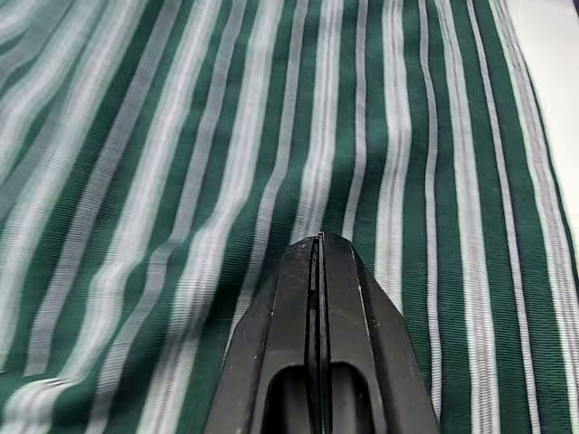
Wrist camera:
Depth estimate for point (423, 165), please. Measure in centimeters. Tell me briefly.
Its depth is about 13.0 cm.
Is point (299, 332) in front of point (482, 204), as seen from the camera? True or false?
true
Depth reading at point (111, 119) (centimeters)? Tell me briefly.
Approximately 13.0 cm.
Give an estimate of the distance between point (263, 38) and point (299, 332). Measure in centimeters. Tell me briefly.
Roughly 16.3 cm in a straight line.
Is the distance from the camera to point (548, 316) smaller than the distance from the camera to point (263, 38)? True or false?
true
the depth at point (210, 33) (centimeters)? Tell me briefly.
It's 15.3 cm away.
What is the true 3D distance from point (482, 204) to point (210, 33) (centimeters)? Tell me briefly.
It comes to 16.8 cm.
